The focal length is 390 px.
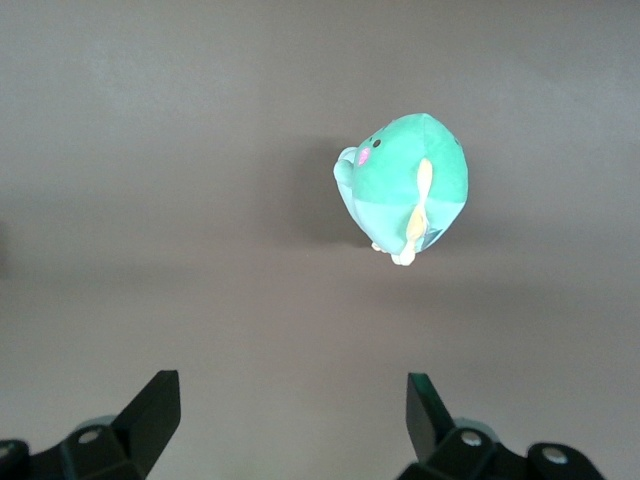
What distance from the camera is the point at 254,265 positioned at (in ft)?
1.706

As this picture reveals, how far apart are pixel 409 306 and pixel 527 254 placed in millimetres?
171

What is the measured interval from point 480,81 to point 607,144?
0.181 m

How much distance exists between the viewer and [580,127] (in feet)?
1.548

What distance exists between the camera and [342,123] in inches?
18.63

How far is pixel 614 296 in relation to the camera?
525 millimetres

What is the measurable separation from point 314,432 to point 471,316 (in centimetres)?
29.2

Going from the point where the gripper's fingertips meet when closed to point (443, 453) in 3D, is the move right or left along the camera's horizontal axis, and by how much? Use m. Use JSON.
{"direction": "right", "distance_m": 0.042}

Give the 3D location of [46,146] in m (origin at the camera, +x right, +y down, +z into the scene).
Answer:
(-0.348, -0.120, 0.483)

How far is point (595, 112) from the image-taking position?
0.467 m

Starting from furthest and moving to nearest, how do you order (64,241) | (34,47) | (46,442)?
(46,442)
(64,241)
(34,47)

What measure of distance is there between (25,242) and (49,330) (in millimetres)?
130

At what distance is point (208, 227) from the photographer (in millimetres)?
507

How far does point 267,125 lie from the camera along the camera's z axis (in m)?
0.474

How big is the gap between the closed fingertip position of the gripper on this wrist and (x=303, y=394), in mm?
438

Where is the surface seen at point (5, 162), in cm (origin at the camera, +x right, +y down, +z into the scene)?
(-40.4, -10.1, 48.9)

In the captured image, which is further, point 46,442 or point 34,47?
point 46,442

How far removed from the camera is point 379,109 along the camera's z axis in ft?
1.538

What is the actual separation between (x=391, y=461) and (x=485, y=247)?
0.362 metres

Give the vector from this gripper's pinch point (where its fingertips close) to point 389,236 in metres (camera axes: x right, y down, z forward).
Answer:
(0.070, -0.064, 0.177)

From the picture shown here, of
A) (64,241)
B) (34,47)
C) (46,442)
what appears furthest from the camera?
(46,442)

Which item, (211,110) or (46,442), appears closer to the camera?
(211,110)

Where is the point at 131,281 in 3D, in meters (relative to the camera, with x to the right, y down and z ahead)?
(-0.262, 0.055, 0.528)

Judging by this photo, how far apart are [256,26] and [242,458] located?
24.02 inches

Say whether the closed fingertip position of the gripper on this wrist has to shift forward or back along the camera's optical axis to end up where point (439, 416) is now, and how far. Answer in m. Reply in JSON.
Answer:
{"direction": "back", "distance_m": 0.048}

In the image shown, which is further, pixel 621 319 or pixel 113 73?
pixel 621 319

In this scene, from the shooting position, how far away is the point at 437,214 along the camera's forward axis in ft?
1.053
